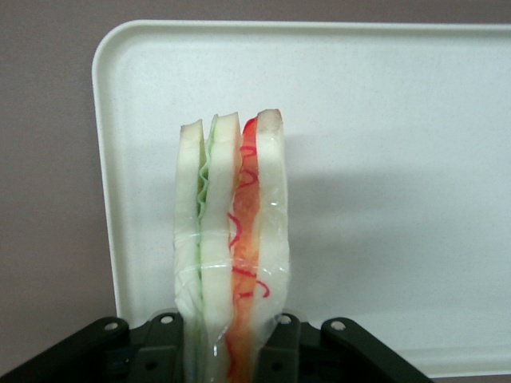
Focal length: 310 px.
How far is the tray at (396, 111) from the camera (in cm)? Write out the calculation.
Real span ~ 20.9 cm
Edge pixels: (300, 312), (304, 23)
Apparent span = sqrt((304 - 300)**2 + (312 - 23)**2) = 289 px
Distance from the camera = focal length * real span / apparent span = 310 * 20.9 / 289 = 22.4 cm
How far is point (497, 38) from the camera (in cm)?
21.5
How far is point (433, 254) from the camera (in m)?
0.243
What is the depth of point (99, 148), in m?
0.214
